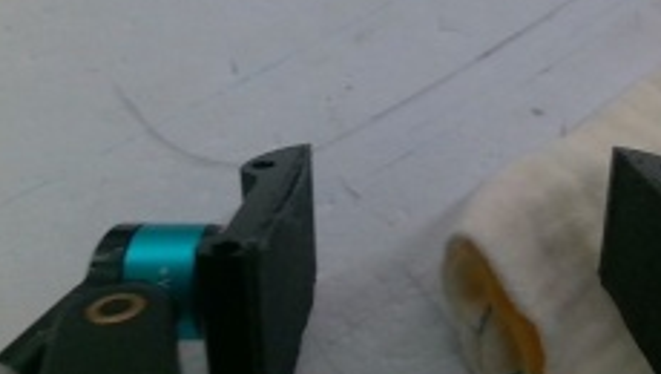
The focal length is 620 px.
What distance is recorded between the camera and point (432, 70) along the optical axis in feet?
0.439

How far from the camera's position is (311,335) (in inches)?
4.12

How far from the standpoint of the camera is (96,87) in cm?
13.2

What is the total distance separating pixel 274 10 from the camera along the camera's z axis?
144 millimetres

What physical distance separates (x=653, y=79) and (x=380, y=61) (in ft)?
0.202

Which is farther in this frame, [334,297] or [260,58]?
[260,58]

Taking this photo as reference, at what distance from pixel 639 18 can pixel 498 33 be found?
3.6 centimetres

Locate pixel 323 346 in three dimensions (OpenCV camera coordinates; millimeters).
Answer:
(-1, 26, 104)

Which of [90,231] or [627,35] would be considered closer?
[90,231]

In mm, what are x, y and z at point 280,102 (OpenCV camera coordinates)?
(-10, -18, 130)

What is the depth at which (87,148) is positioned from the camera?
12.5 centimetres

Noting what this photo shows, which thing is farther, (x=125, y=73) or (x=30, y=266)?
(x=125, y=73)

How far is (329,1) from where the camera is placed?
0.145 m

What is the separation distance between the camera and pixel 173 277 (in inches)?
2.98

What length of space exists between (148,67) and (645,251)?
0.104 metres

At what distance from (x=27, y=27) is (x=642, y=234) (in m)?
0.131

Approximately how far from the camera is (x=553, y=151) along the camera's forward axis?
0.114 meters

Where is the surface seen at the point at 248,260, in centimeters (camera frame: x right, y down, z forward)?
(-0.9, 0.8, 6.9)

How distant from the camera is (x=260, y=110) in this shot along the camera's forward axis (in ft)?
0.423

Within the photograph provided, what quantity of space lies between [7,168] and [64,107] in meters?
0.016
